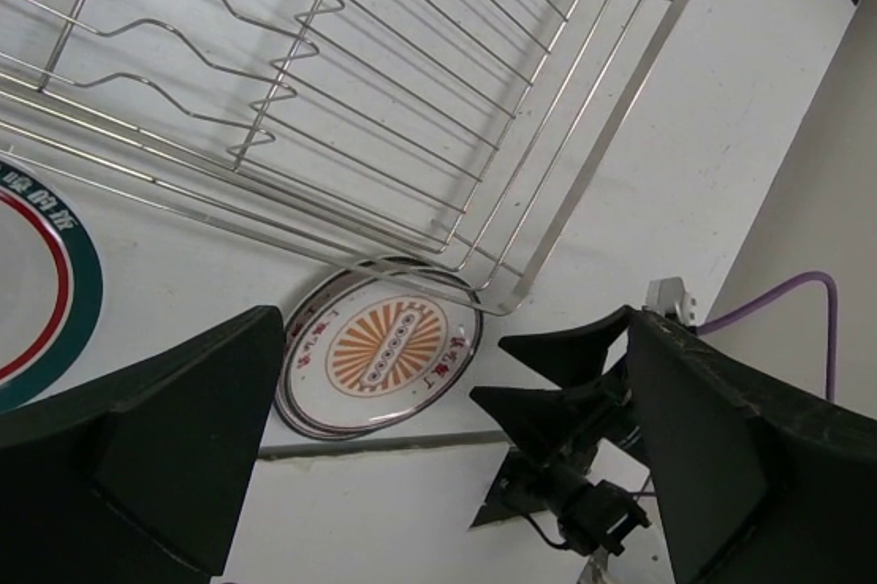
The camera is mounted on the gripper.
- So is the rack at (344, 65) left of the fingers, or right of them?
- For alignment with the rack, the direction of travel is left.
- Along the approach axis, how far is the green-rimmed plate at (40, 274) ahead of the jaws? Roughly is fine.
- Along the tool axis, the green-rimmed plate at (40, 274) sits beyond the tool tip by 0.14 metres.
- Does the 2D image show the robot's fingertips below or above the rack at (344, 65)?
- The robot's fingertips appear below the rack at (344, 65) in the 2D image.
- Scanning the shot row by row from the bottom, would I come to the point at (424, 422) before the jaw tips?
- Yes.
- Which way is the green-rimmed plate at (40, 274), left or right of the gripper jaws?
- The lateral correction needed for the green-rimmed plate at (40, 274) is to the left.
